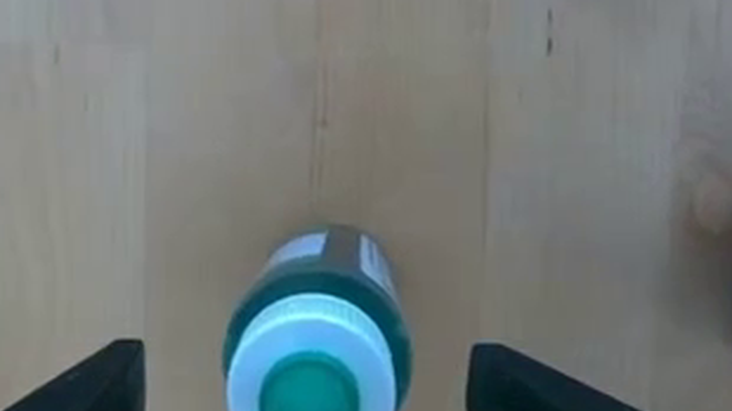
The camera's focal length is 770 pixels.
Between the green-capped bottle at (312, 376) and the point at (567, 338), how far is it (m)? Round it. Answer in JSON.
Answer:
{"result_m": 0.12}
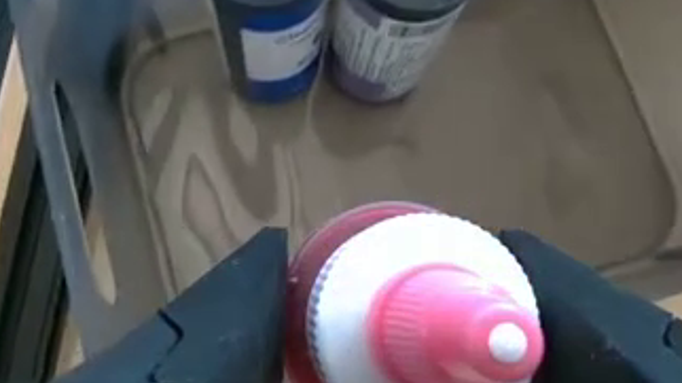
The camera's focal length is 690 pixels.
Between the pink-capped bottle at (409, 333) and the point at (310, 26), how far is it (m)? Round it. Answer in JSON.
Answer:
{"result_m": 0.12}
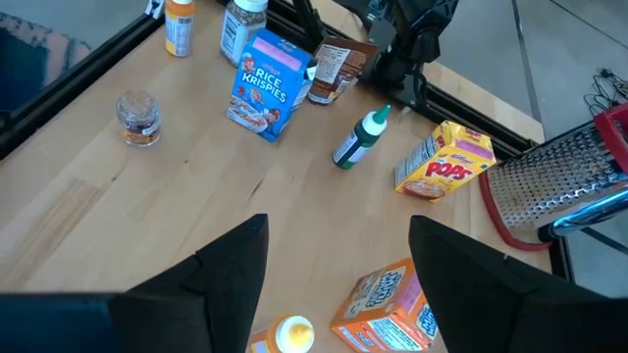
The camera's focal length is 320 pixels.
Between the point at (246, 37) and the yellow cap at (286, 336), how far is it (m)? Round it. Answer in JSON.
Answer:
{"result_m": 0.37}
